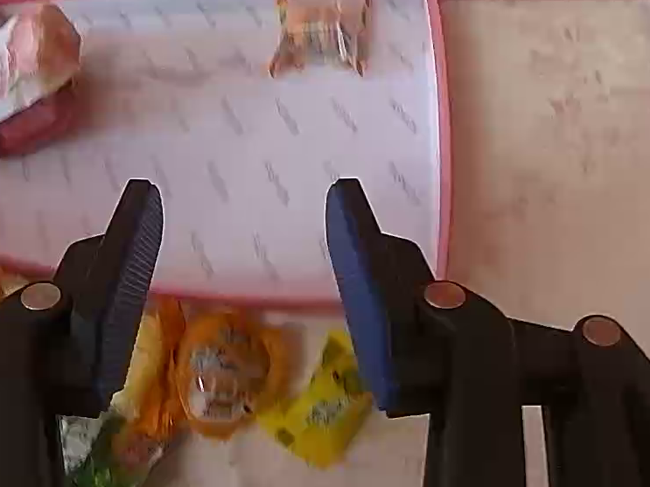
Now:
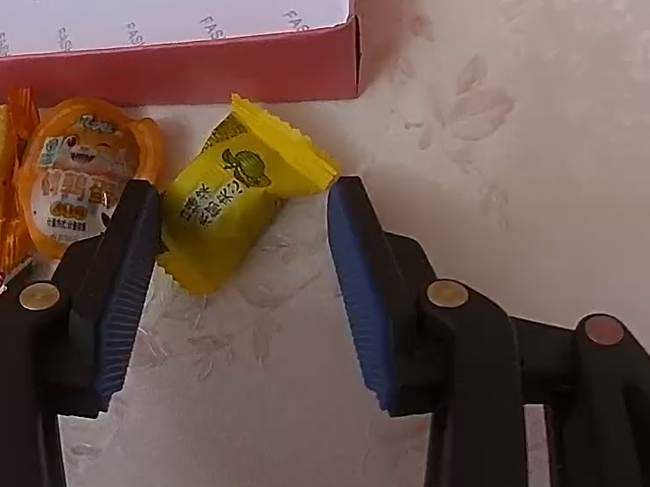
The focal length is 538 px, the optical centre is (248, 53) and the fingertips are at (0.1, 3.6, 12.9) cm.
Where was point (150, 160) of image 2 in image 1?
[278, 367]
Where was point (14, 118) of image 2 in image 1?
[167, 327]
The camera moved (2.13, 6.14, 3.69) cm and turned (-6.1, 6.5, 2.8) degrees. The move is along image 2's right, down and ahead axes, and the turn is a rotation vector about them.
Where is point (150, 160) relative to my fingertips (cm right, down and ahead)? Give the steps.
Same point in image 1: (278, 367)
Lens distortion: too large to triangulate
Estimated depth ≈ 13.5 cm
Right of the camera = (x - centre x) × depth / focal length = (150 - 248) × 13.5 / 538 = -2.5 cm
Down from the camera = (y - centre y) × depth / focal length = (160 - 53) × 13.5 / 538 = 2.7 cm
From the fingertips = (right, down, depth) - fingertips = (-2.5, 2.7, 13.5) - (0.1, 3.6, 12.9) = (-2.6, -0.9, 0.6) cm
Between the fingers? maybe
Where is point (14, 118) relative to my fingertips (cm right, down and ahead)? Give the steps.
Same point in image 1: (167, 327)
Lens distortion: too large to triangulate
Estimated depth ≈ 14.0 cm
Right of the camera ≈ -6.5 cm
Down from the camera ≈ 1.8 cm
From the fingertips = (right, down, depth) - fingertips = (-6.5, 1.8, 14.0) - (0.1, 3.6, 12.9) = (-6.6, -1.8, 1.1) cm
Between the fingers? no
